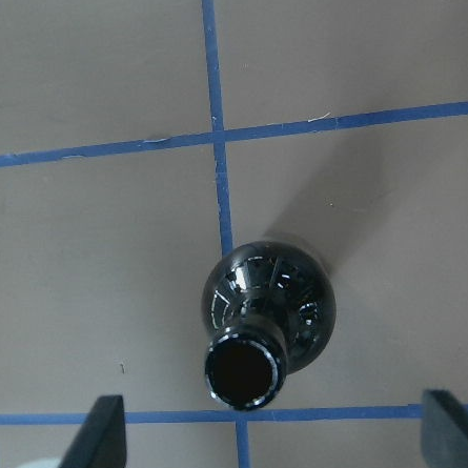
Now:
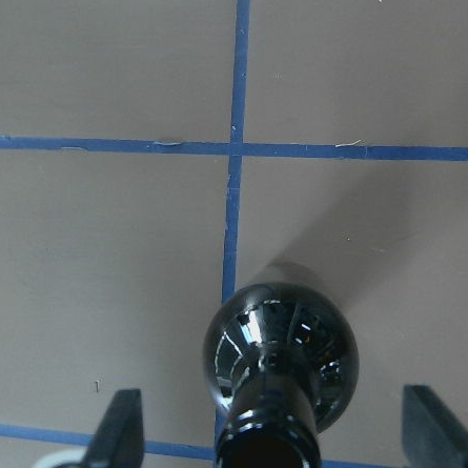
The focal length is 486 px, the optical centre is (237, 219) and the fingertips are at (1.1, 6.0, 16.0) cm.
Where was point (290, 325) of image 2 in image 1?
[272, 276]
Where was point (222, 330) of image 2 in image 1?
[214, 289]
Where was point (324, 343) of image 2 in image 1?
[302, 288]
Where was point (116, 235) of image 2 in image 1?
[120, 229]
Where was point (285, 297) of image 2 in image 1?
[267, 253]
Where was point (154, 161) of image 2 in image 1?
[146, 158]
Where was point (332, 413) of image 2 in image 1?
[316, 346]
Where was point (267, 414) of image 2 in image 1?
[242, 328]
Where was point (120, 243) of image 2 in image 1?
[125, 237]
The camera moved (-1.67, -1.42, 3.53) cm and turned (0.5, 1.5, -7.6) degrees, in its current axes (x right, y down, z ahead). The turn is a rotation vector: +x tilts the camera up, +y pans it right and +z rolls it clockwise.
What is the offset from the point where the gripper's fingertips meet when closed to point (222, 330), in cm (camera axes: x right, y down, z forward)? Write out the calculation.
Match in image 1: (214, 289)
Lens distortion: small
With the camera's turn undone = (214, 289) rotated by (-0.5, -1.5, 7.6) degrees = (192, 289)
Parallax in y = 289 - 330 = -41 px
Pixels from centre = 289 - 219 = 70 px
Depth = (focal length · move down - pixels from centre · move ahead) / parallax = (486 · (-1.42) - 70 · 3.53) / (-41) = (-690.12 - 247.1) / (-41) = -937.22 / (-41) = 22.9 cm
Right of the camera = (x - centre x) · depth / focal length = (222 - 237) · 22.9 / 486 = -0.7 cm
Down from the camera = (y - centre y) · depth / focal length = (330 - 219) · 22.9 / 486 = 5.2 cm
Offset = (right, down, depth) - fingertips = (-0.7, 5.2, 22.9) - (1.1, 6.0, 16.0) = (-1.8, -0.8, 6.9) cm
Is that point where the fingertips would close? no
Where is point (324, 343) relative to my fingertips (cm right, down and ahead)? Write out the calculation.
Match in image 1: (302, 288)
Lens distortion: small
With the camera's turn undone = (302, 288) rotated by (-0.5, -1.5, 7.6) degrees = (279, 299)
Parallax in x = 279 - 324 = -45 px
Pixels from centre = 279 - 237 = 42 px
Depth = (focal length · move right - pixels from centre · move ahead) / parallax = (486 · (-1.67) - 42 · 3.53) / (-45) = (-811.62 - 148.26) / (-45) = -959.88 / (-45) = 21.3 cm
Right of the camera = (x - centre x) · depth / focal length = (324 - 237) · 21.3 / 486 = 3.8 cm
Down from the camera = (y - centre y) · depth / focal length = (343 - 219) · 21.3 / 486 = 5.4 cm
Offset = (right, down, depth) - fingertips = (3.8, 5.4, 21.3) - (1.1, 6.0, 16.0) = (2.7, -0.6, 5.3) cm
Is that point where the fingertips would close? no
